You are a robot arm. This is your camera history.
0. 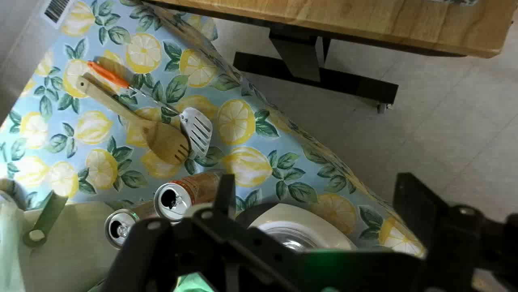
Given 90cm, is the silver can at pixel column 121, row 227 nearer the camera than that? yes
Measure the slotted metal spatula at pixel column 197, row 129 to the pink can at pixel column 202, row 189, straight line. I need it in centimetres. around 13.7cm
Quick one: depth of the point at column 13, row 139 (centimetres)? around 64.7cm
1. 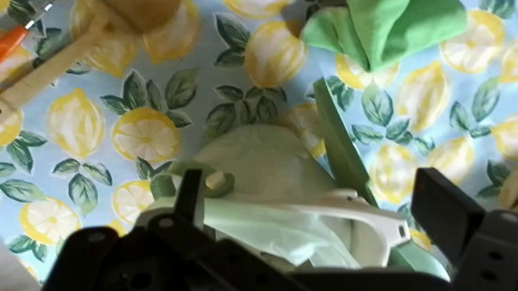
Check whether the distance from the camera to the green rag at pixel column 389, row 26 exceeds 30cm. yes
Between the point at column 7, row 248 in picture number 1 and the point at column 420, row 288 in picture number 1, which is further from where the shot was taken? the point at column 7, row 248 in picture number 1
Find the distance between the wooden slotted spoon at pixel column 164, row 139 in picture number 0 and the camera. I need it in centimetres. around 55.3cm
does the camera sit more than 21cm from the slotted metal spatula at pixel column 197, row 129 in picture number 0 yes
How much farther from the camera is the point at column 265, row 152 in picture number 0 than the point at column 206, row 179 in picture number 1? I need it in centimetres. 22.5cm
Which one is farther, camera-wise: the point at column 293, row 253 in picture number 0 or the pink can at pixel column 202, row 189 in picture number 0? the pink can at pixel column 202, row 189 in picture number 0
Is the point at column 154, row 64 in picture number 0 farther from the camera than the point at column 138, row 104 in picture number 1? yes
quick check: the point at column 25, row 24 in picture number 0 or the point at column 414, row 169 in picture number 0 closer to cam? the point at column 414, row 169 in picture number 0
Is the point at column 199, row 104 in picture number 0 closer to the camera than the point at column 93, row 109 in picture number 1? no
